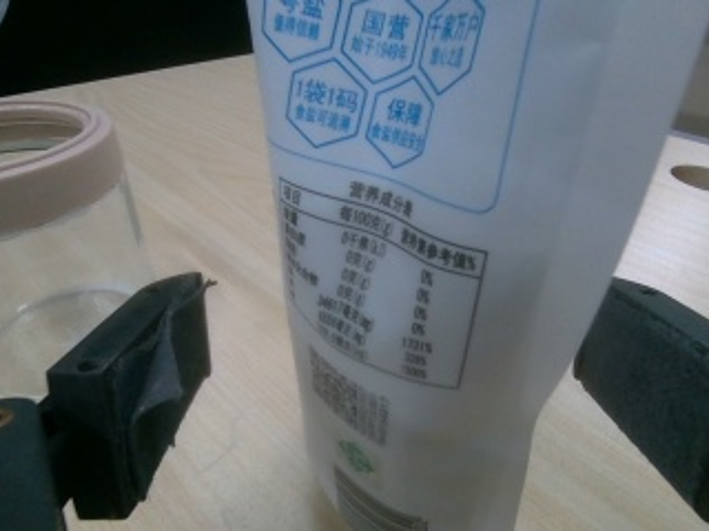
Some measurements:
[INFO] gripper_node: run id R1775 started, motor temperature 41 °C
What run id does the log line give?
R1775

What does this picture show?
A white plastic bag printed with blue and black Chinese text stands between two dark gripper fingers on a light wooden surface, with a clear container with a pink rim to the left.

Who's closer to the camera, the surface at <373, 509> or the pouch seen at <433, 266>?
pouch seen at <433, 266>

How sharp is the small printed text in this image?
It is rather blurry, so much of the small print is hard to read.

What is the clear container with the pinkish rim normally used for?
Holding or storing things

